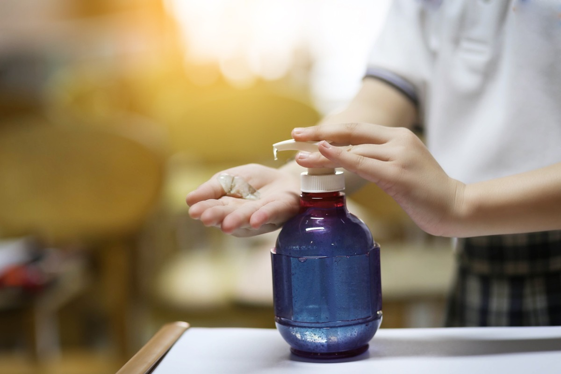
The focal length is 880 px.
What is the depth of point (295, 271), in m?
0.704
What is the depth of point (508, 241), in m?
0.931
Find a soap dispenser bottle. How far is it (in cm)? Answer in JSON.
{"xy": [325, 270], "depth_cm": 69.5}
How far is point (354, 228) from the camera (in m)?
0.712
